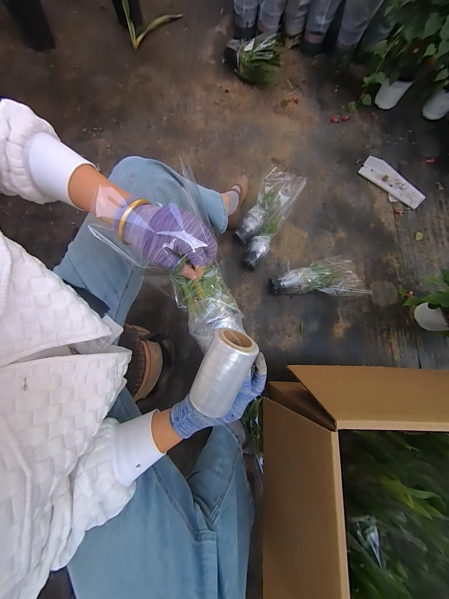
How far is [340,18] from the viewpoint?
912 millimetres

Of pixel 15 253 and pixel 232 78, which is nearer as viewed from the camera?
pixel 15 253

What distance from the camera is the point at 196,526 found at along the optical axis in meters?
0.299

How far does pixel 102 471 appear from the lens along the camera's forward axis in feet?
0.829

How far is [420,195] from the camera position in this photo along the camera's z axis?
33.95 inches

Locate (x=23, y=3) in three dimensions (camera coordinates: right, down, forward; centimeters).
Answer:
(-86.9, -128.3, 85.8)

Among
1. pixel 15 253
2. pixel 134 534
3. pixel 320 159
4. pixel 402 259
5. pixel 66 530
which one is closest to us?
pixel 15 253

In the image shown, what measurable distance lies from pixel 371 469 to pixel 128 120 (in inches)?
58.71

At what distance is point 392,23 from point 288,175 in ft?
2.733

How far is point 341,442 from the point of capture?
556 millimetres

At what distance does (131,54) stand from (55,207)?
3.111 ft

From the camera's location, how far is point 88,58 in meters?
1.048

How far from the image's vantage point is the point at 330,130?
96.3cm

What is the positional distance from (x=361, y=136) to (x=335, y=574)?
1.440 metres

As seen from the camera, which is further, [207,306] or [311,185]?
[311,185]

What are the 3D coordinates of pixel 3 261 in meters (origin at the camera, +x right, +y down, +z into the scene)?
(-0.204, -0.035, 0.183)

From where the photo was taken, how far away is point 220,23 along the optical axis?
1076 mm

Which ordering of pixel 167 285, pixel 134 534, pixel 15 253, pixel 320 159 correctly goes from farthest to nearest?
1. pixel 320 159
2. pixel 167 285
3. pixel 134 534
4. pixel 15 253

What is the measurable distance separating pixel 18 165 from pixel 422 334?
3.824 feet

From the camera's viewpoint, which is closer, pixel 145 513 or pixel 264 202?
pixel 145 513

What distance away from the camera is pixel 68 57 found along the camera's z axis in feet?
3.215

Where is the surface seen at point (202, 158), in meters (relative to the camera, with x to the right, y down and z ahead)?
(-0.098, -0.641, 0.900)

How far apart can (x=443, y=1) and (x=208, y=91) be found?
872mm
